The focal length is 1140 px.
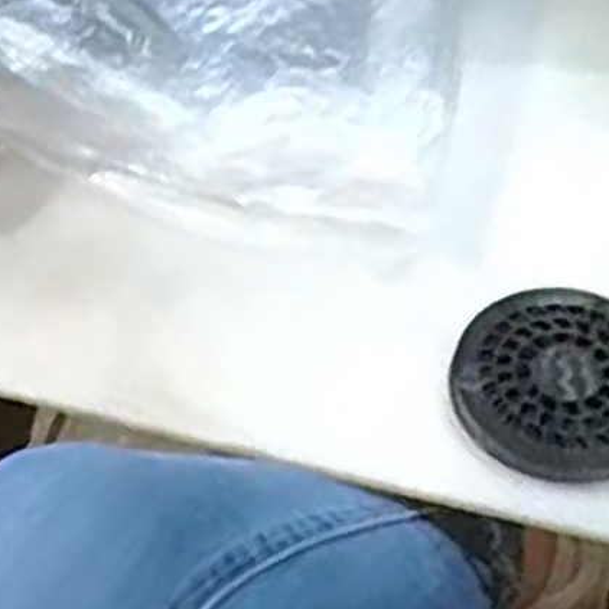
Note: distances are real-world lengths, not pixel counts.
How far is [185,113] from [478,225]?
0.525ft

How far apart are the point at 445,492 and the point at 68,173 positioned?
263 mm

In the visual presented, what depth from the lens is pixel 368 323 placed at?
1.845 feet

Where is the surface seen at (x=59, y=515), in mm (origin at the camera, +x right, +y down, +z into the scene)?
(-77, 67, 358)

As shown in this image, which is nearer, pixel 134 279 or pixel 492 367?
pixel 492 367

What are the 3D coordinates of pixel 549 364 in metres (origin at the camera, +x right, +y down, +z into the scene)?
(0.110, 0.027, 0.534)

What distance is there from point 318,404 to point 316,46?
203 millimetres

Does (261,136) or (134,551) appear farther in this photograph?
(261,136)

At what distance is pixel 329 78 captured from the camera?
23.90 inches

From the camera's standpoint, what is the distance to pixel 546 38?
26.83 inches

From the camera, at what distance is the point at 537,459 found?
0.514m

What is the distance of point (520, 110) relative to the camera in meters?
0.638

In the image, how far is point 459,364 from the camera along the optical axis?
540 millimetres

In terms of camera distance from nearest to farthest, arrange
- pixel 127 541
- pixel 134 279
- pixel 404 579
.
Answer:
pixel 127 541 < pixel 404 579 < pixel 134 279

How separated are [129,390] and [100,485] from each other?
0.187 metres

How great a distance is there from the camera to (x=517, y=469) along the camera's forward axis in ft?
1.692

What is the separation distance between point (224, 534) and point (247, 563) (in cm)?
1.3

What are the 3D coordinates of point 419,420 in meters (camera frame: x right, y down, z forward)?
(0.052, 0.053, 0.533)

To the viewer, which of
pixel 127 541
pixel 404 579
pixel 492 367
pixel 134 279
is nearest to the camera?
pixel 127 541

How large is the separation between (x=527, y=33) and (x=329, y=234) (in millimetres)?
192

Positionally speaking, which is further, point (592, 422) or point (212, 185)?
point (212, 185)

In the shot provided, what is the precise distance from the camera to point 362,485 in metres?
0.523

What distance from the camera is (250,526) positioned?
414 millimetres
